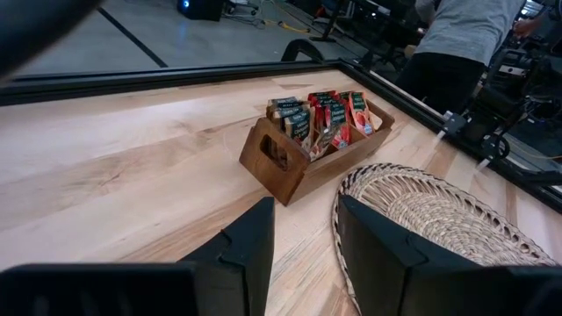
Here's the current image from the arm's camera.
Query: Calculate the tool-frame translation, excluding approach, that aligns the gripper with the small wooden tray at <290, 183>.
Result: left 0.4cm / down 6.1cm
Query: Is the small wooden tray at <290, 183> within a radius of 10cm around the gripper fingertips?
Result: no
